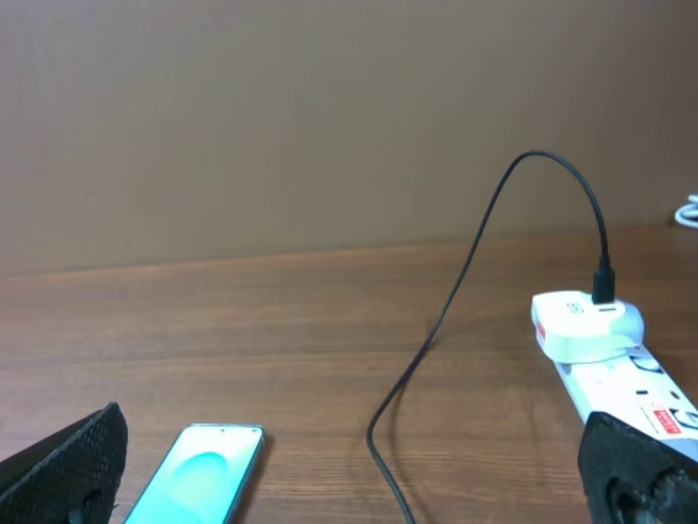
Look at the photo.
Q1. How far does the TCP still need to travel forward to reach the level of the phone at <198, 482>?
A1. It's 148mm.

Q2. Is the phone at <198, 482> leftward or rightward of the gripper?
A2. Pretty sure it's left.

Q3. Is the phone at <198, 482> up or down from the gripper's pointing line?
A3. You'd move down.

